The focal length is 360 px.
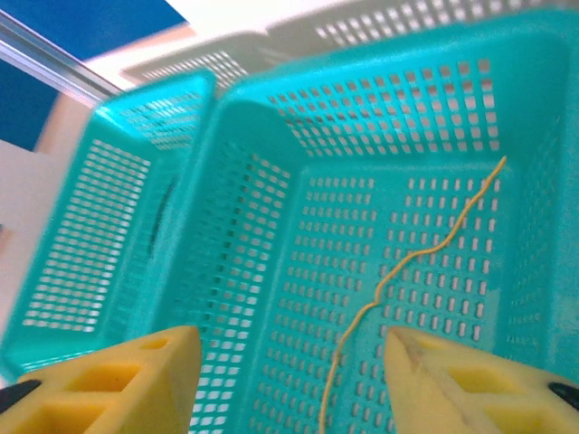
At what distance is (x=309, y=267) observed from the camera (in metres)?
0.32

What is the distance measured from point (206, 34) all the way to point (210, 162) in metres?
0.15

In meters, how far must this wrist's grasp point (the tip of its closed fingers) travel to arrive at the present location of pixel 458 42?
0.19

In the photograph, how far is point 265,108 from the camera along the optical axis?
30.7 cm

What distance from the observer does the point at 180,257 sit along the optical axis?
0.28 meters

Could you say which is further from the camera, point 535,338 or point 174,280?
point 174,280

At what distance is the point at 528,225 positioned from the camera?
20.6 centimetres

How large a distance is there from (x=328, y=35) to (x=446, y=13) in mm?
98

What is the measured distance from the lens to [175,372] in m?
0.08

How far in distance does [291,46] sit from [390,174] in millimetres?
156

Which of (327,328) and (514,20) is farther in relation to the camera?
(327,328)

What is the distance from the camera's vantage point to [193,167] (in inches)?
11.90

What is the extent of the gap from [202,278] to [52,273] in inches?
10.67

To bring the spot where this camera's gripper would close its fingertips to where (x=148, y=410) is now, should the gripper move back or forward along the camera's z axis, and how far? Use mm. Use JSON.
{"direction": "back", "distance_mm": 30}

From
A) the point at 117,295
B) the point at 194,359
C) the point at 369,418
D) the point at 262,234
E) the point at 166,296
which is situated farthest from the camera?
the point at 117,295

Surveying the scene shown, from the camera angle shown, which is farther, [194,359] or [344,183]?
[344,183]

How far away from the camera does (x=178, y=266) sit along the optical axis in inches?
11.21

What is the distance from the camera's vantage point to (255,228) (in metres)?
0.33

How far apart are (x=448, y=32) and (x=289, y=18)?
0.503 feet

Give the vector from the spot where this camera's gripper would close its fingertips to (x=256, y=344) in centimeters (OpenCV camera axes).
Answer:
(-3.0, 8.3, 23.3)

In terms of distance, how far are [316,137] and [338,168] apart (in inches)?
1.51

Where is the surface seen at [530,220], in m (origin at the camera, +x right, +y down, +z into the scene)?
(0.140, 0.002, 0.203)

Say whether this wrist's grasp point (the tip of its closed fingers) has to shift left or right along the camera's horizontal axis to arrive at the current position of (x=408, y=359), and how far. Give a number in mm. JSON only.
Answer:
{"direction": "right", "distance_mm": 25}

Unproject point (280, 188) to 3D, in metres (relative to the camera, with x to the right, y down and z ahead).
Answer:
(-0.008, -0.028, 0.350)

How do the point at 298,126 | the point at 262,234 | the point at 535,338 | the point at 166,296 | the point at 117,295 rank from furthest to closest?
1. the point at 117,295
2. the point at 262,234
3. the point at 298,126
4. the point at 166,296
5. the point at 535,338

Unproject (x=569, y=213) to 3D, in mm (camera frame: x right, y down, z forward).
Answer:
(114, -1, 142)

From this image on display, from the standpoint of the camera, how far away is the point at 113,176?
1.629ft
